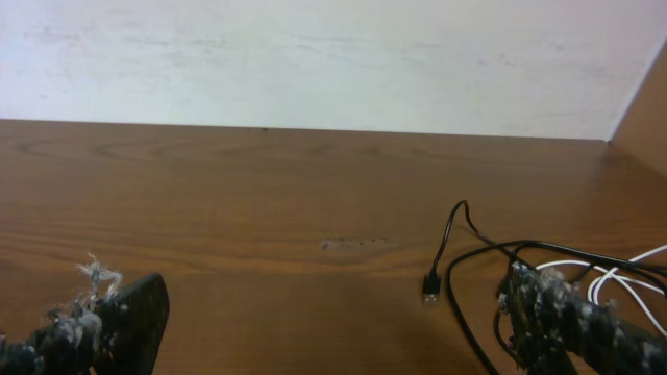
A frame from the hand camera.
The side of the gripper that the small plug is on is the right.
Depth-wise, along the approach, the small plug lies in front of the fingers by 183mm.
